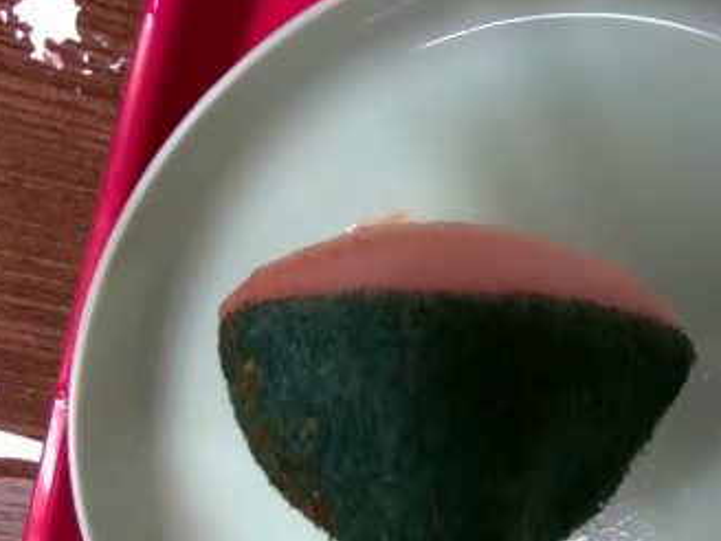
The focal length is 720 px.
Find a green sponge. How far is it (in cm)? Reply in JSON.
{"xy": [451, 412], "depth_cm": 6.8}
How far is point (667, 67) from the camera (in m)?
0.132
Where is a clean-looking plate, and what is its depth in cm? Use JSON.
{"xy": [647, 93], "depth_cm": 13.3}
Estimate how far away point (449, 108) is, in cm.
13.0
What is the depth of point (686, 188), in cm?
14.0
